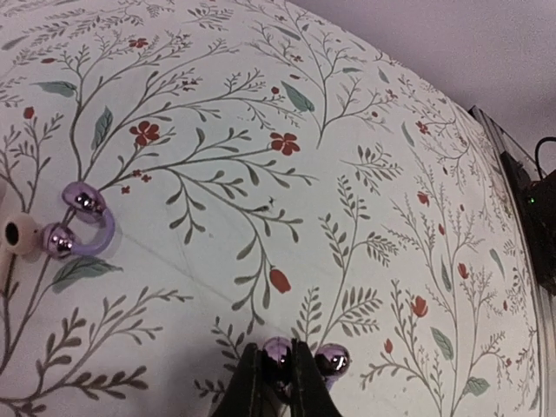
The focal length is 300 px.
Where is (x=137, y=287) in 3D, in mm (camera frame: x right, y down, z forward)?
(-50, 30, 96)

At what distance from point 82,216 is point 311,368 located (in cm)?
9.9

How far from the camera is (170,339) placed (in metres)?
0.09

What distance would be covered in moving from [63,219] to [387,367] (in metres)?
0.15

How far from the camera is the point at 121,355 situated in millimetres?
81

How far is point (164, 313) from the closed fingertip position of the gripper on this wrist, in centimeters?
4.2

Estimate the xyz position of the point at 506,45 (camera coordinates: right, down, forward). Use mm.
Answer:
(342, -236, 303)

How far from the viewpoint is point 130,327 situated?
88 millimetres

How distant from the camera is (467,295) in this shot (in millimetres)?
155

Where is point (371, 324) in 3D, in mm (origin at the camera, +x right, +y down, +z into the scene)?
(43, 54, 122)

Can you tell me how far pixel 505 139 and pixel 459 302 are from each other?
0.39 m

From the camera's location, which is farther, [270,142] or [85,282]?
[270,142]

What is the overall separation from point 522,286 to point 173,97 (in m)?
0.30

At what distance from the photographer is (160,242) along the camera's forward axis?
108 mm

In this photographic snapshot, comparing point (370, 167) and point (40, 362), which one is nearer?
point (40, 362)

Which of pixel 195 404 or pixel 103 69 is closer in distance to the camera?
pixel 195 404

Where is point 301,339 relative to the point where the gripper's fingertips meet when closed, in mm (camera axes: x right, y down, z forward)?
(10, 1, 14)

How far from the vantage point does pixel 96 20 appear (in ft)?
0.56

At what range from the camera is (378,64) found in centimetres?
29.8

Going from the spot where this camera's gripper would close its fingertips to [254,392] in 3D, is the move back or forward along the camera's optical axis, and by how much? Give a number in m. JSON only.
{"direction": "back", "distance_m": 0.027}

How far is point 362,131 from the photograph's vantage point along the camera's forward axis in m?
0.20

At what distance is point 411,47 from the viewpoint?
1.150 ft

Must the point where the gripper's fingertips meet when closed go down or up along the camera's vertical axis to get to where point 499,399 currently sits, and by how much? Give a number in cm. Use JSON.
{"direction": "down", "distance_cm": 7.1}

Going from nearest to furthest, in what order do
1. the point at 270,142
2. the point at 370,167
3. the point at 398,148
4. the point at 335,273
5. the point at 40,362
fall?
the point at 40,362
the point at 335,273
the point at 270,142
the point at 370,167
the point at 398,148

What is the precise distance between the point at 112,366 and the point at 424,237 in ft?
0.57

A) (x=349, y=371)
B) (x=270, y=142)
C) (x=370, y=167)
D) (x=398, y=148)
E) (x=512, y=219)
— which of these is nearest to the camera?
(x=349, y=371)

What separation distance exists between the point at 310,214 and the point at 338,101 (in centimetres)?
11.2
